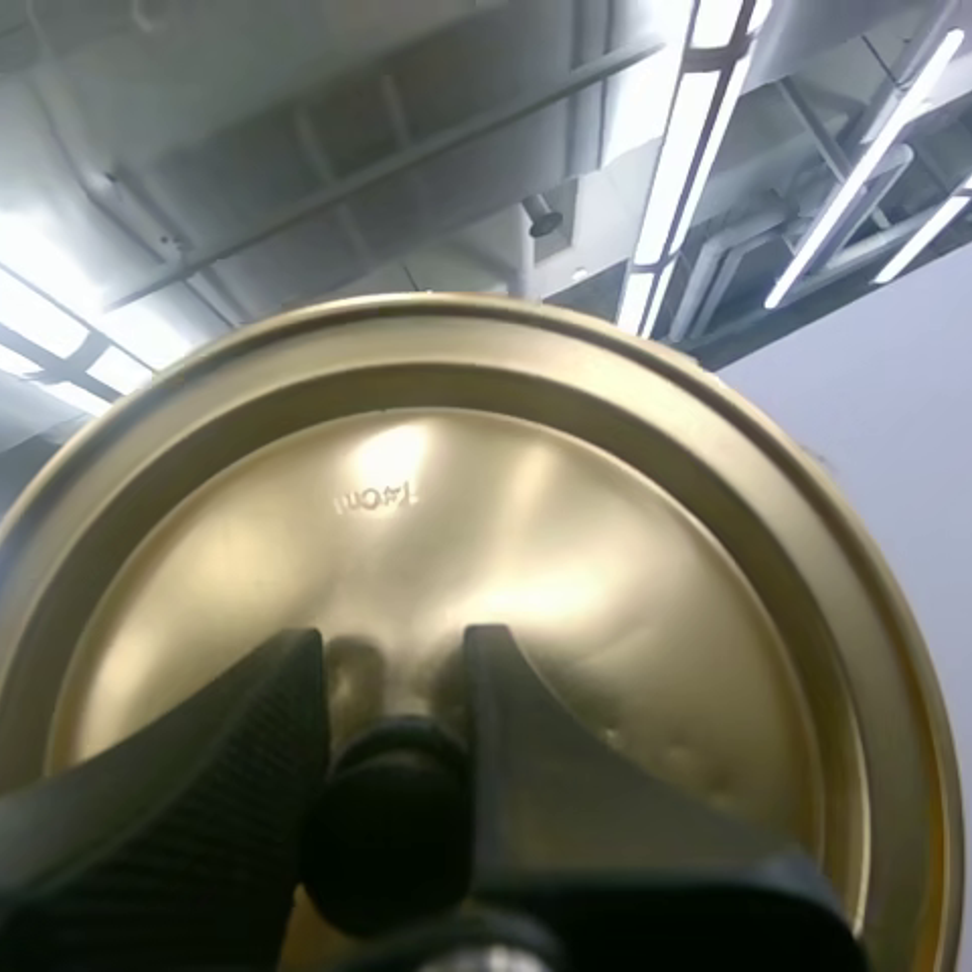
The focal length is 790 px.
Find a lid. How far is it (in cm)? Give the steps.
Position in the image: (387, 474)
Edges: (0, 532), (930, 670)
Size in pixels = sqrt((930 - 0)^2 + (670 - 532)^2) = 940 px
Actual size: about 15.9 cm
Distance = focal length * actual size / size in pixels = 790 * 15.9 / 940 = 13.4 cm
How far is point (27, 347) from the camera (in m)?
1.795
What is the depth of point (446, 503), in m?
0.139
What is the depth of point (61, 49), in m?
1.460
